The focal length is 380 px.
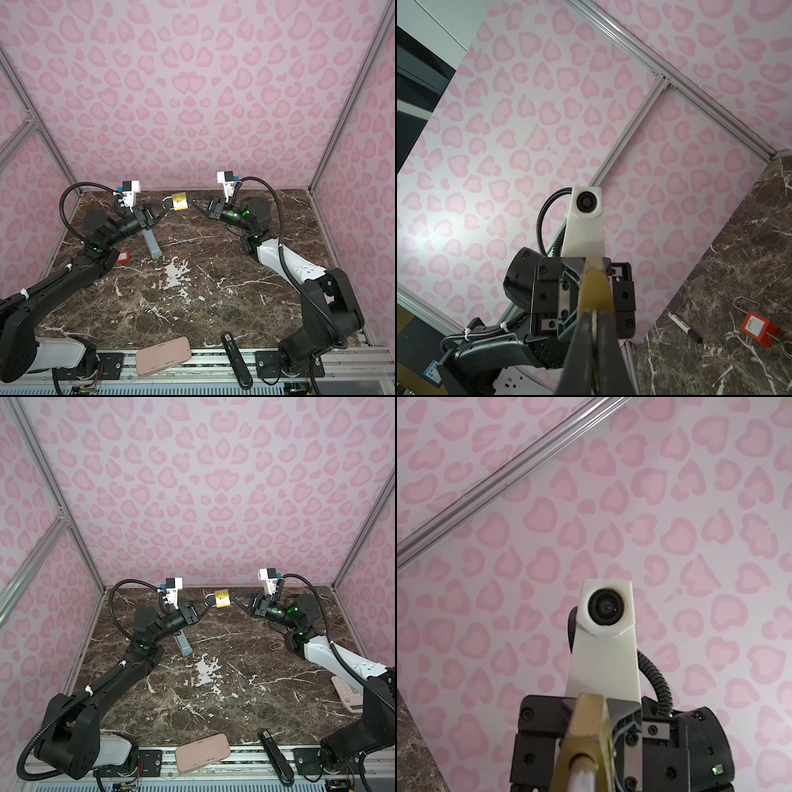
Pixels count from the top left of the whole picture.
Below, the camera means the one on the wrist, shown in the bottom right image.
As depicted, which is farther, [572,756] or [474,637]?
[474,637]

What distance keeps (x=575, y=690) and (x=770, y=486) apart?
0.707 m

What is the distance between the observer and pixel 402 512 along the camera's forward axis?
0.692m

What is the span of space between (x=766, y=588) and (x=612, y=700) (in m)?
0.639

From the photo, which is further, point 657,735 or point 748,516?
point 748,516

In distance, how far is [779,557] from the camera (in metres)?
0.772

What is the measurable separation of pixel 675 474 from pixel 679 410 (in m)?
0.122

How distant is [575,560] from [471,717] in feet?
1.230

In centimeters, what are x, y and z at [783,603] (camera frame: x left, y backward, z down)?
(-36.0, -76.1, 2.0)

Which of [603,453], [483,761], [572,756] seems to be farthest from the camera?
[603,453]

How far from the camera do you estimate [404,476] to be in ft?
2.059

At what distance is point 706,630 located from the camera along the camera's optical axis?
0.760 metres

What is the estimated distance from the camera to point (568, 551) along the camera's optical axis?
2.581 ft

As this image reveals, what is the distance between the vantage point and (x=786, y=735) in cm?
72.7

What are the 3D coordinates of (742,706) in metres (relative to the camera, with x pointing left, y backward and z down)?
(-0.282, -0.739, 0.206)

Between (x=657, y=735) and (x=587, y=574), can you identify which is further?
(x=587, y=574)

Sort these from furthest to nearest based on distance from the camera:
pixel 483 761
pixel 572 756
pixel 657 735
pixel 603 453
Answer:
1. pixel 603 453
2. pixel 483 761
3. pixel 657 735
4. pixel 572 756

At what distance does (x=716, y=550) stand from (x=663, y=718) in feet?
1.954

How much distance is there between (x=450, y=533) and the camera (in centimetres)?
79.8

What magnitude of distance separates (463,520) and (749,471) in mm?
583

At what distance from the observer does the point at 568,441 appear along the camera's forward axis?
2.605ft

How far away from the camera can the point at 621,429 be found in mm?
807

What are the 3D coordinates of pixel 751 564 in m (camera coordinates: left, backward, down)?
(-0.303, -0.772, -0.052)
